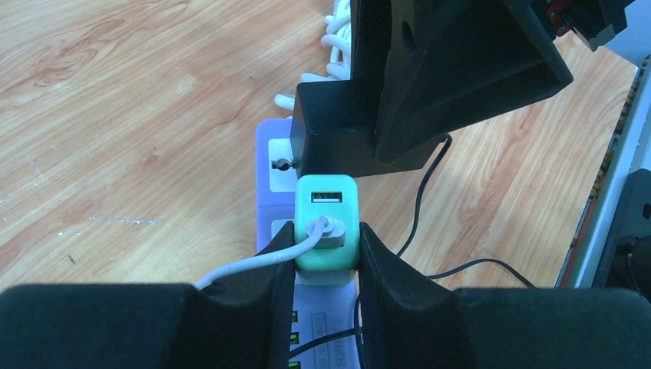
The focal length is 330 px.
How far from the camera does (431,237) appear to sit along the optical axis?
0.224m

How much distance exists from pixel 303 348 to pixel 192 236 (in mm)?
99

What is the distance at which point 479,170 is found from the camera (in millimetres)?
257

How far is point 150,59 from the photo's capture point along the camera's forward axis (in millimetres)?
249

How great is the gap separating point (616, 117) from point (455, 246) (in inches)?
9.29

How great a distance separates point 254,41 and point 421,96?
0.205m

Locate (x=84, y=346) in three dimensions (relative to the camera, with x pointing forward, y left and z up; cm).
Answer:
(3.1, 2.4, -1.5)

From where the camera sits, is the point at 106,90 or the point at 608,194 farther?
the point at 608,194

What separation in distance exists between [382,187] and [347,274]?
0.114 metres

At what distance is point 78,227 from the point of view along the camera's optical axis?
188mm

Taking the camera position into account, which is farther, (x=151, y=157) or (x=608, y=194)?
(x=608, y=194)

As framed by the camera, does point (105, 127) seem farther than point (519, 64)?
Yes

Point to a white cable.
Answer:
(246,265)

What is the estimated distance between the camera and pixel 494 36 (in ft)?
0.339

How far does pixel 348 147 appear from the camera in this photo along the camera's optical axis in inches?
5.95

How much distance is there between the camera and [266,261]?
0.321 feet

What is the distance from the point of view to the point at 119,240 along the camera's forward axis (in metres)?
0.189

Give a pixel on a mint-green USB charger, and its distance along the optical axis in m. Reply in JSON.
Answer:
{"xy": [327, 260], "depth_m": 0.122}

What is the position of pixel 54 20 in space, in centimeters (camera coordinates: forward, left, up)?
(25.0, 21.1, 12.7)
